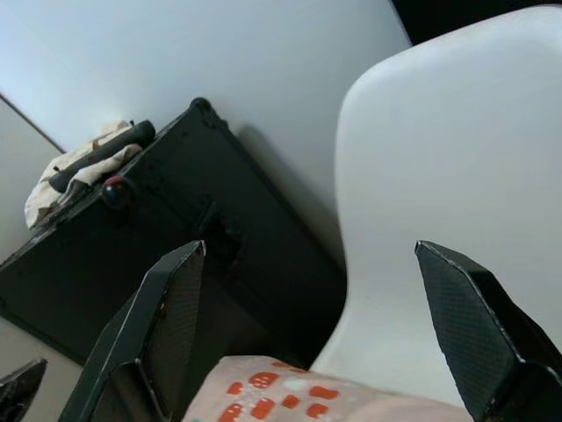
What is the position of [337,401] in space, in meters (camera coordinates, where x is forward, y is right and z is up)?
(0.356, 0.057, -0.193)

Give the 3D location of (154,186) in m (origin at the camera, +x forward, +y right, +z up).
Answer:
(0.542, -0.194, 0.033)

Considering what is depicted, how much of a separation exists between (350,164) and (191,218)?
28.2cm

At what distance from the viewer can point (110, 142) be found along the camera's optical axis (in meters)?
0.746

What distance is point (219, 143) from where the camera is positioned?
809mm

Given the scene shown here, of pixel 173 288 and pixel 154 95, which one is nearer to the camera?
pixel 173 288

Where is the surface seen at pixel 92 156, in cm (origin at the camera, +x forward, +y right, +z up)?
(73.8, -39.2, 10.9)

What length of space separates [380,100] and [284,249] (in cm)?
51.4

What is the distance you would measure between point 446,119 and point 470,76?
1.63 inches

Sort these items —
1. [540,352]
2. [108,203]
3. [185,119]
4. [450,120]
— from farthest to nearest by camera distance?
[185,119] > [108,203] > [450,120] > [540,352]

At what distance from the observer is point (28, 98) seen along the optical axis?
2.857 ft

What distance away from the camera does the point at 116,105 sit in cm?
83.4

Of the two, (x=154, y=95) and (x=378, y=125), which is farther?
(x=154, y=95)

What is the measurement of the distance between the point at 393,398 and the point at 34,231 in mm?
874

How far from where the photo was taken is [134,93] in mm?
808

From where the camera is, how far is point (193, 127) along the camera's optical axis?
2.420 ft

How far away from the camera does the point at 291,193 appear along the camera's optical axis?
898mm

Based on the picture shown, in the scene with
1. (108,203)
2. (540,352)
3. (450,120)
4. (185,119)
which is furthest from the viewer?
(185,119)

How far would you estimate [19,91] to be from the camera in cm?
86.4

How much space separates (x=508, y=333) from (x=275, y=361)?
1.657ft

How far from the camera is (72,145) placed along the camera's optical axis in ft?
3.046

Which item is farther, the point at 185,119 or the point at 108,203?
the point at 185,119

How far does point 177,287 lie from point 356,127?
1.205 feet
